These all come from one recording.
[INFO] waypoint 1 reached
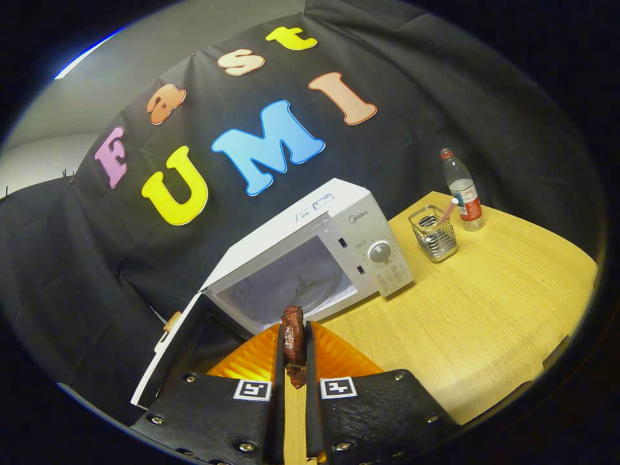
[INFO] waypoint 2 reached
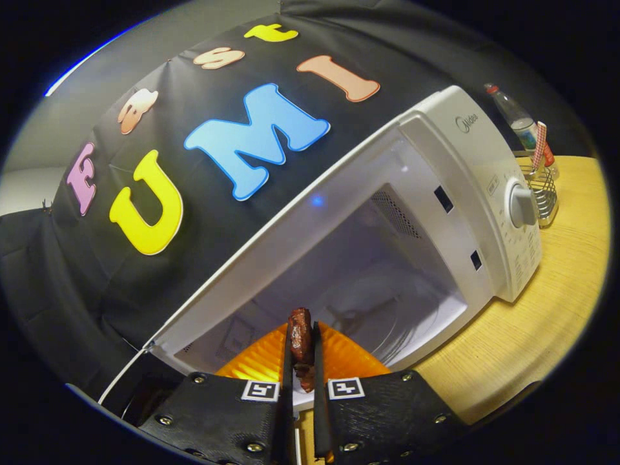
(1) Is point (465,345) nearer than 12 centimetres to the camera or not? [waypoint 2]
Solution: No.
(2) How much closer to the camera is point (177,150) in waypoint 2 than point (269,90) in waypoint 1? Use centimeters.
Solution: 13.7 centimetres.
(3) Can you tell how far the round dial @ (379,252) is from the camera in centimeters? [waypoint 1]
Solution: 35.0 centimetres.
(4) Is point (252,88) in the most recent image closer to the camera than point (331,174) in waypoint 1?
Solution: Yes.
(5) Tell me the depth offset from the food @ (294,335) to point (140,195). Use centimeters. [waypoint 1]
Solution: 59.7 centimetres.
